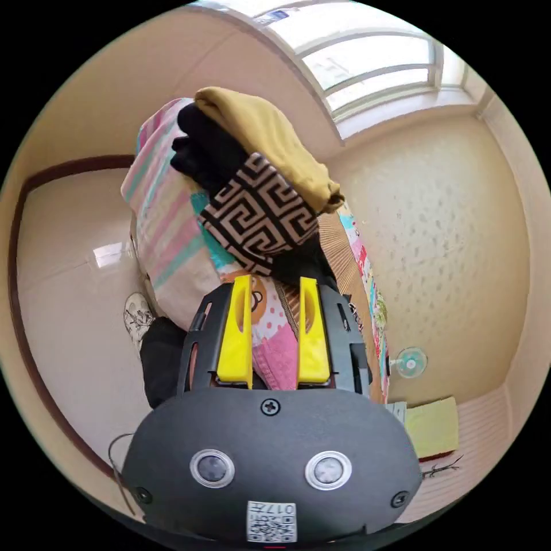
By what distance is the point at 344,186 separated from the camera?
164.6 centimetres

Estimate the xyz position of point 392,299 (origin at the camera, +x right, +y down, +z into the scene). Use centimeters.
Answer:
(143.0, 22.0, 174.7)

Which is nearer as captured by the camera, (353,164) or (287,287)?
(287,287)

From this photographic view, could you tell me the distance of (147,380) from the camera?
27.8cm

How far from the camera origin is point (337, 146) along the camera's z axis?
135.8 centimetres

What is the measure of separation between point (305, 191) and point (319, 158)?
6.509ft

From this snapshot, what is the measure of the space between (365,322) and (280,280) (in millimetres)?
851

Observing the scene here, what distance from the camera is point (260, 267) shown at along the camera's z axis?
252 millimetres

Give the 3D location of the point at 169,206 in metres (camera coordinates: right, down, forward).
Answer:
(-0.205, -0.141, 0.244)

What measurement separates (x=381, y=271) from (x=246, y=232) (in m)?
1.995

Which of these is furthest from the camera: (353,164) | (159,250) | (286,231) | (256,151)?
(353,164)

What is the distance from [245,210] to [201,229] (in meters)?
0.081

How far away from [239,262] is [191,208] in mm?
116

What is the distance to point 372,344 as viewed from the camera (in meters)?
1.055

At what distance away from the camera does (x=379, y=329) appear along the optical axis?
145.9 centimetres

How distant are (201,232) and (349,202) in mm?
1941

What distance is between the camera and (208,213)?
0.660 ft

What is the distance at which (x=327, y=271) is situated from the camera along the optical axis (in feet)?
1.485

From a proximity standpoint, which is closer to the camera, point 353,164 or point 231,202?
point 231,202

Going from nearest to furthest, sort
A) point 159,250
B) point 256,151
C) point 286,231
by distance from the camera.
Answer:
point 256,151, point 286,231, point 159,250

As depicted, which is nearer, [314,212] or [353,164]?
[314,212]

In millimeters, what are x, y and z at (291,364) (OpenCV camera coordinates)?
(24, 151, 276)

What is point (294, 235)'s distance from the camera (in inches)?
8.63
